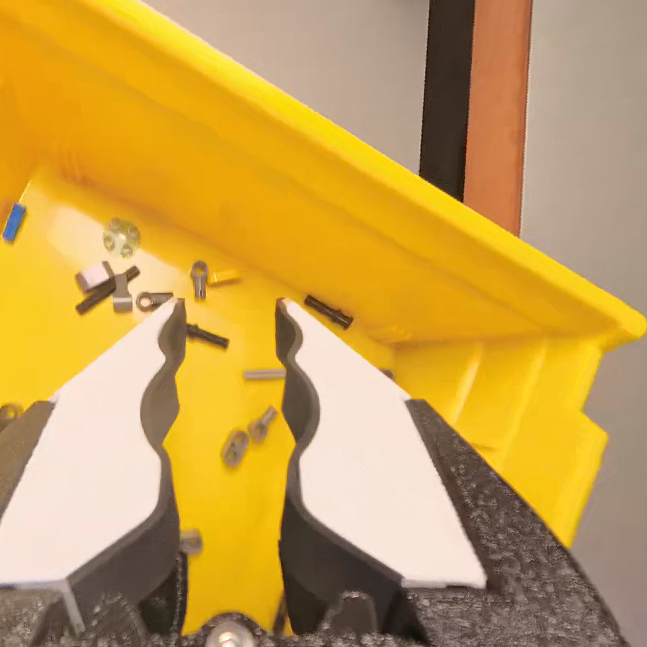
Query: If I'm looking through this camera, how far away is the point at (310, 85)?
[A] 231 mm [B] 134 mm
Result: [A]
Query: How far does the yellow bin at (221, 107) lie from the point of view of this shot?
[A] 120 mm [B] 493 mm [C] 243 mm [D] 59 mm
Result: [A]
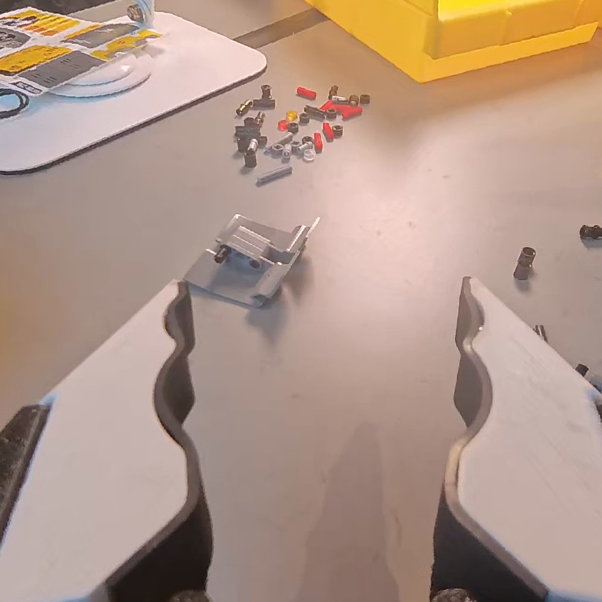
Query: If I'm looking through this camera, how far away is the small grey bracket at (254, 259)?
[A] 254 mm [B] 890 mm [C] 475 mm
Result: [A]
Query: How far does the point at (448, 503) lie from the point of view of this shot?
[A] 73 mm [B] 27 mm [C] 44 mm [D] 121 mm
Result: [A]
